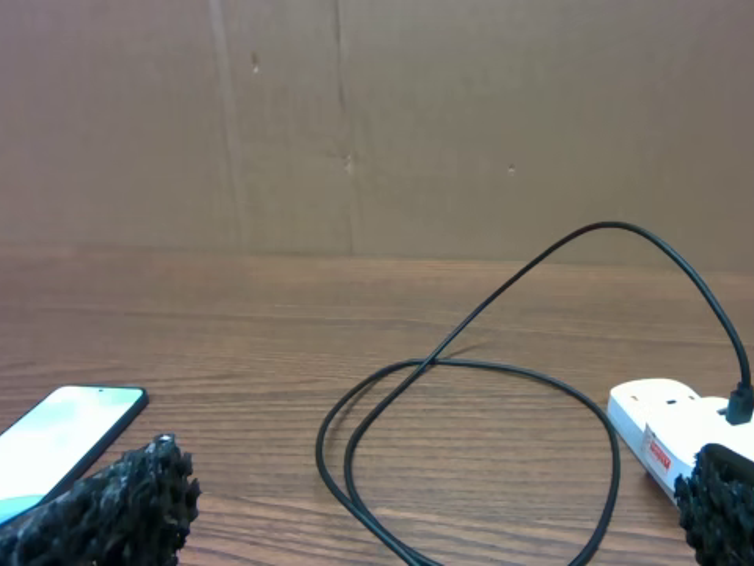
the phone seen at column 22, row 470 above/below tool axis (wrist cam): 0.171 meters down.
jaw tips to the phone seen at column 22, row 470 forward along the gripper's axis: 0.168 meters.
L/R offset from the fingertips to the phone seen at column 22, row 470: 0.270 meters left.
